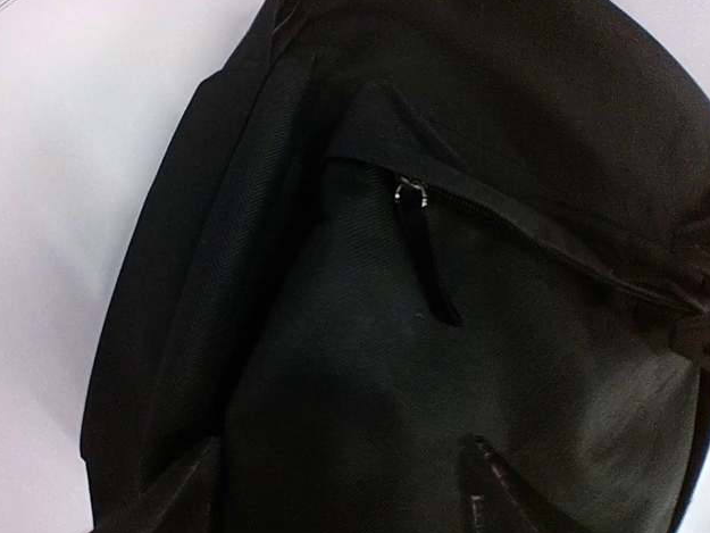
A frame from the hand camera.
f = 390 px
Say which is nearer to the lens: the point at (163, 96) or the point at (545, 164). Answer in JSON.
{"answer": "point at (545, 164)"}

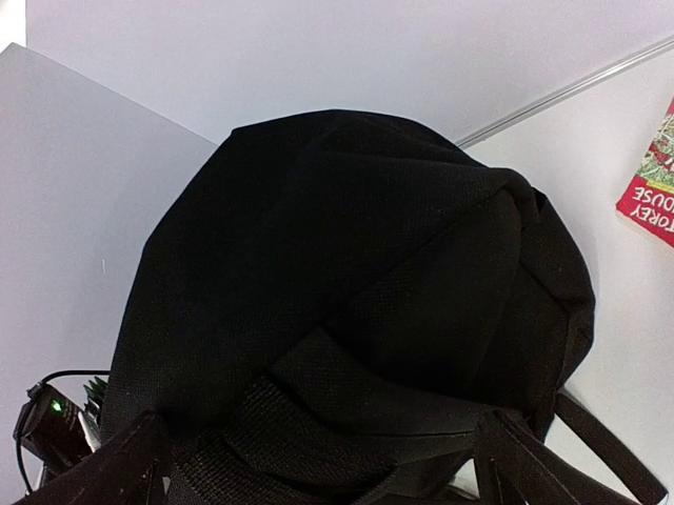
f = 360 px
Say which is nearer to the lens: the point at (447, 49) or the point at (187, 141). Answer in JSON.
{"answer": "point at (447, 49)"}

